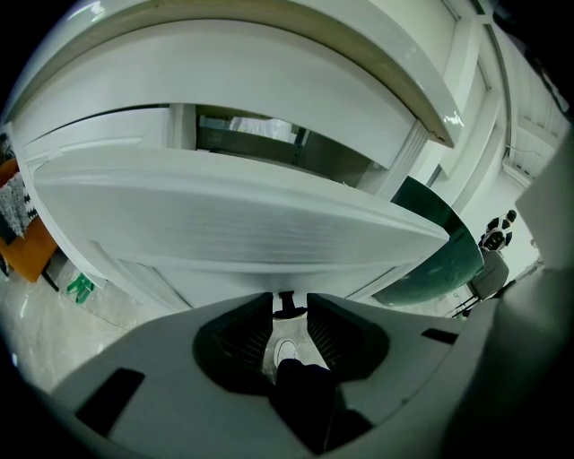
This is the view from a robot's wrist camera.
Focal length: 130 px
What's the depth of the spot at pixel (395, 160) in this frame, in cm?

The estimated depth of the spot at pixel (395, 160) from the camera is 16 centimetres.

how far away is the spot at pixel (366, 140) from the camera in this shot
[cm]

The spot at pixel (366, 140) lies at roughly 14 centimetres from the camera.

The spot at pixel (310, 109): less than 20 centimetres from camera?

Yes.

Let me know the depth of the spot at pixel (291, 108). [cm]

Relative to the camera, the spot at pixel (291, 108) sits at a depth of 11 centimetres.

